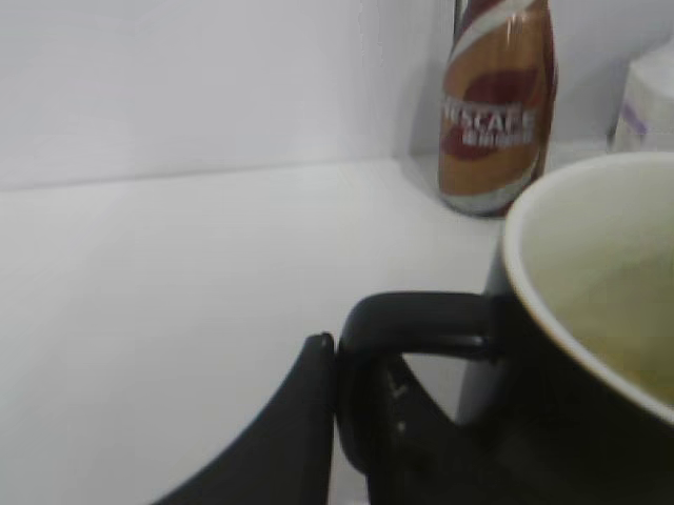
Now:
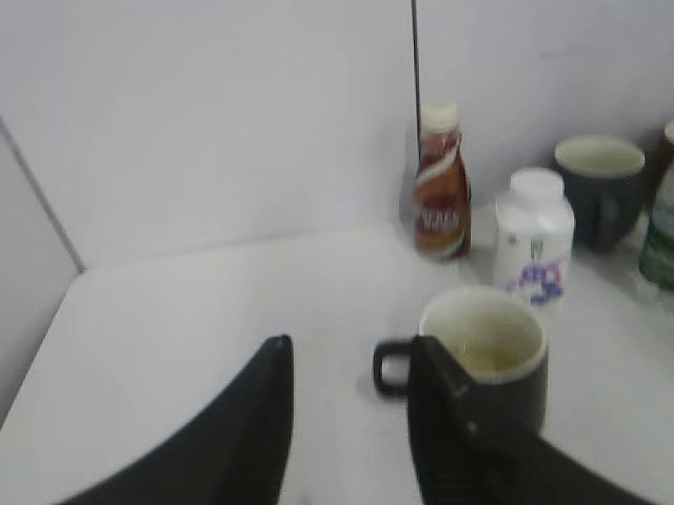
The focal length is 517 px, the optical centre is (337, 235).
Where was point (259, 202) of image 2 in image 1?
[170, 104]
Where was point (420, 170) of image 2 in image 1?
[464, 26]
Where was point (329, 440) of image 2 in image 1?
out of view
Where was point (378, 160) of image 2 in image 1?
[381, 38]
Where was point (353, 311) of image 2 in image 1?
[317, 294]
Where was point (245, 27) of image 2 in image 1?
out of view
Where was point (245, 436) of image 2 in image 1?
on the gripper
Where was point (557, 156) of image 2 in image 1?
out of view
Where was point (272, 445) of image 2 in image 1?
on the gripper
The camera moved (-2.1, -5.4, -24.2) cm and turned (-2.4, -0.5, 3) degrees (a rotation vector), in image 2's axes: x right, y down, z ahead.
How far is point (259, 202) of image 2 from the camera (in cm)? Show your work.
Same point in image 1: (170, 104)
Lens distortion: small
With the camera's turn undone = (170, 104) rotated by (2.4, 0.5, -3) degrees = (166, 90)
Shift in y = 90 - 202 = -112 px
Pixels from centre = 90 - 235 = -145 px
Depth = (focal length * move down - pixels from centre * move ahead) / shift = (517 * (-5.4) - (-145) * (-24.2)) / (-112) = (-2791.8 - 3509) / (-112) = -6300.8 / (-112) = 56.3 cm
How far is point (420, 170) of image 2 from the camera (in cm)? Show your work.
Same point in image 1: (464, 26)
Lens distortion: small
With the camera's turn undone = (464, 26) rotated by (2.4, 0.5, -3) degrees = (459, -7)
Shift in y = -7 - 170 = -177 px
Pixels from centre = -7 - 235 = -242 px
Depth = (focal length * move down - pixels from centre * move ahead) / shift = (517 * (-5.4) - (-242) * (-24.2)) / (-177) = (-2791.8 - 5856.4) / (-177) = -8648.2 / (-177) = 48.9 cm
